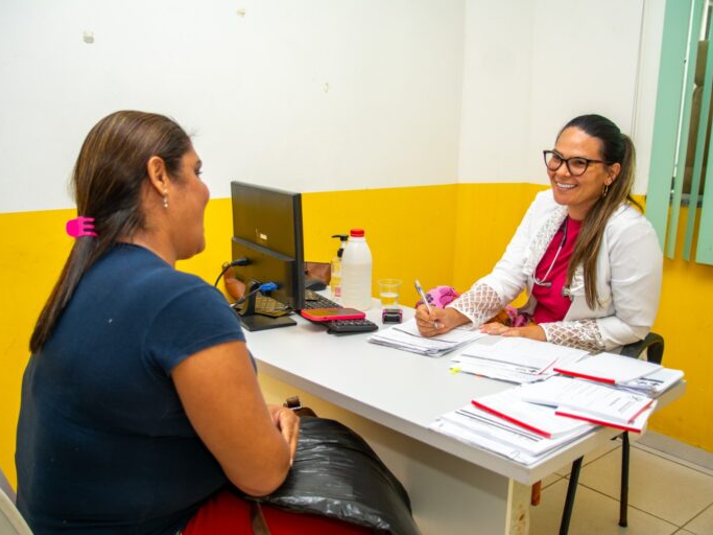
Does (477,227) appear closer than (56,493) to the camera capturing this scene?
No

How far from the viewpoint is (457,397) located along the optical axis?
1344mm

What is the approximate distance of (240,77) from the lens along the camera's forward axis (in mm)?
2321

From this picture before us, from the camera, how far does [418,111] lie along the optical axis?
3.01 metres

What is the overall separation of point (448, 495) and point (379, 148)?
186 cm

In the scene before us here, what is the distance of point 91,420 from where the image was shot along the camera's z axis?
0.94 metres

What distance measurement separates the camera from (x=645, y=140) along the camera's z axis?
2.64 m

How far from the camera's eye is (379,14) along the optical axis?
2.74m

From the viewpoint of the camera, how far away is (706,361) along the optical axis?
255 cm

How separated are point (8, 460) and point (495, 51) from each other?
279cm

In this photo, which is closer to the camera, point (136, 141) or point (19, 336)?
point (136, 141)

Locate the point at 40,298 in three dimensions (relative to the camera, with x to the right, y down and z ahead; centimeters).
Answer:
(-102, 10, 197)

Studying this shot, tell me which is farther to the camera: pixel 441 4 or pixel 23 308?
pixel 441 4

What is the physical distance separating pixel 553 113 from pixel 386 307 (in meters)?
1.58

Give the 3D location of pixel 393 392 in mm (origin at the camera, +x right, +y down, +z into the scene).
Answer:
(83, 283, 1374)

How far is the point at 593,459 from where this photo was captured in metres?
2.68

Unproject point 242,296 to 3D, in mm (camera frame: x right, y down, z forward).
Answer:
(-387, 98, 2066)

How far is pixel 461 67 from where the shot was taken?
10.5 feet

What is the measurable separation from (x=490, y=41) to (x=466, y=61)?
0.15 metres

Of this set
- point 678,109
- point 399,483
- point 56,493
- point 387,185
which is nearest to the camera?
point 56,493

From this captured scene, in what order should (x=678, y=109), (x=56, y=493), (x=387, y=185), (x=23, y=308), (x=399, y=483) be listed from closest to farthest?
(x=56, y=493), (x=399, y=483), (x=23, y=308), (x=678, y=109), (x=387, y=185)

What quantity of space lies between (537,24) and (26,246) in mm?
2556

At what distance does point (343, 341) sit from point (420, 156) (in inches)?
61.8
